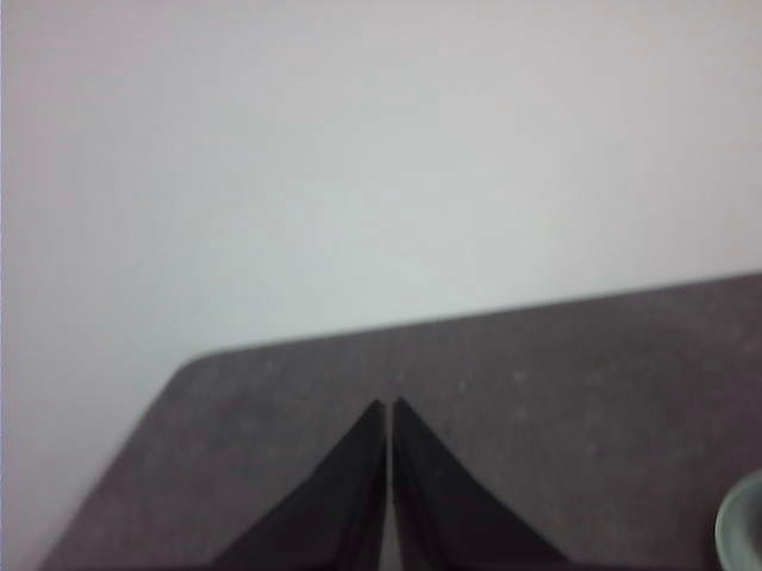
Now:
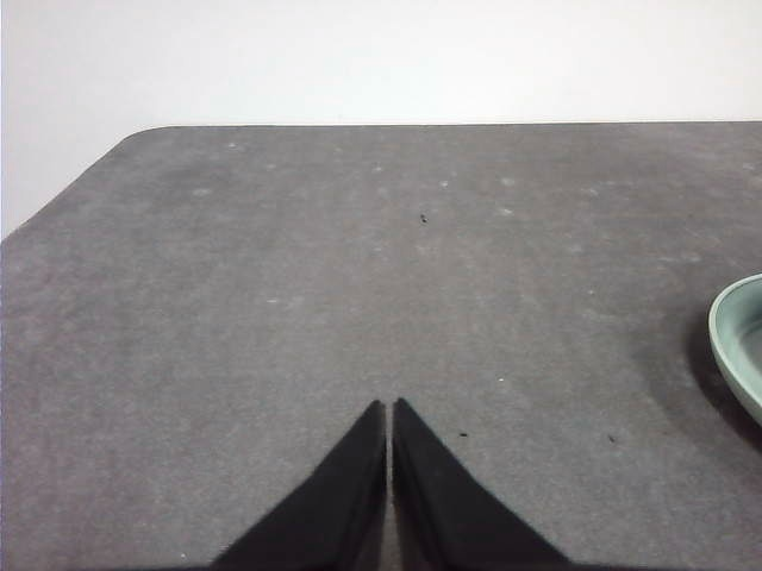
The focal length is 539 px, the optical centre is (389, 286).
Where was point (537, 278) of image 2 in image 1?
[556, 490]
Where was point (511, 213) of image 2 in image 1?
[525, 413]
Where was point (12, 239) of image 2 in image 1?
[89, 498]
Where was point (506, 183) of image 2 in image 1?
[517, 378]
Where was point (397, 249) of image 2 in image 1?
hidden
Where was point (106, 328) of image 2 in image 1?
out of view
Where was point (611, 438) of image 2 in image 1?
out of view
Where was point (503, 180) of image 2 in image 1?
[514, 374]
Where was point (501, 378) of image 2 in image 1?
out of view
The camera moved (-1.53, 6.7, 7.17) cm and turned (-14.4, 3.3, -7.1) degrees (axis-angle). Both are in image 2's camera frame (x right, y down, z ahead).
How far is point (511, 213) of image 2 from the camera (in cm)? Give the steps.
Same point in image 1: (525, 413)
Lens distortion: small
With the camera's turn undone = (525, 413) rotated by (14.4, -3.3, 7.1) degrees = (481, 288)
Parallax in y = 288 - 213 = 75 px
Pixels from centre = 288 - 286 = 2 px
Depth = (focal length × move down - pixels from centre × move ahead) / parallax = (539 × 6.7 - 2 × 7.17) / 75 = (3611.3 - 14.34) / 75 = 3596.96 / 75 = 48.0 cm
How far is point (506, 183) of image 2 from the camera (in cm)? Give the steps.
Same point in image 1: (517, 378)
Lens distortion: small
With the camera's turn undone = (517, 378) rotated by (14.4, -3.3, 7.1) degrees = (479, 254)
Parallax in y = 254 - 183 = 71 px
Pixels from centre = 254 - 286 = -32 px
Depth = (focal length × move down - pixels from centre × move ahead) / parallax = (539 × 6.7 - (-32) × 7.17) / 71 = (3611.3 - (-229.44)) / 71 = 3840.74 / 71 = 54.1 cm
